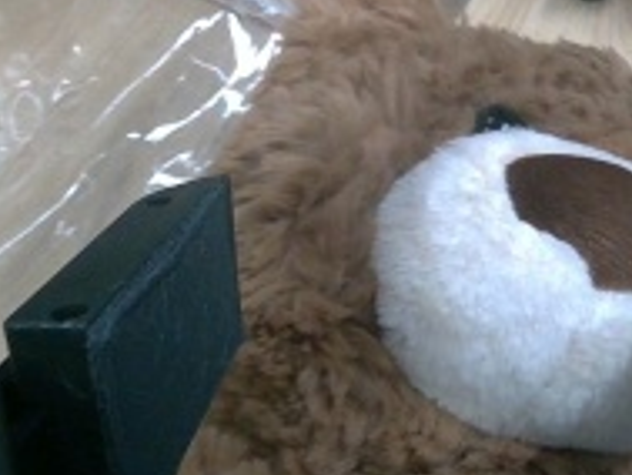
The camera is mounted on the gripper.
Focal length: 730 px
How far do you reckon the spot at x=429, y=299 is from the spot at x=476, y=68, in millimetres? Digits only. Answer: 52
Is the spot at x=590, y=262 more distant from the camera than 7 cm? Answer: yep
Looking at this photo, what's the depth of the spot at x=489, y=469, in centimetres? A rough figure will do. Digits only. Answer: 11
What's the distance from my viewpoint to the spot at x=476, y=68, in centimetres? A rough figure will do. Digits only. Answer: 14
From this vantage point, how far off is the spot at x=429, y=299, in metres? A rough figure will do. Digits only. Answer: 0.11
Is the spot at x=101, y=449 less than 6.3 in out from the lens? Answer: yep
